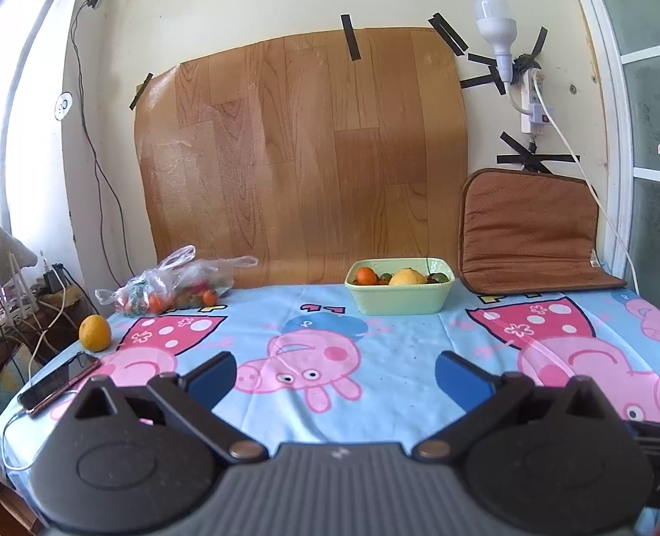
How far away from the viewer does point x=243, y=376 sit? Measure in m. 0.361 m
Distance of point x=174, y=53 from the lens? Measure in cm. 58.0 cm
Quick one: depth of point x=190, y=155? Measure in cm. 65.7 cm
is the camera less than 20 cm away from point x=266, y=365 no
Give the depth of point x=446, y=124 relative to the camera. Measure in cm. 55.4 cm
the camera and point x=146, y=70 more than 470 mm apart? yes
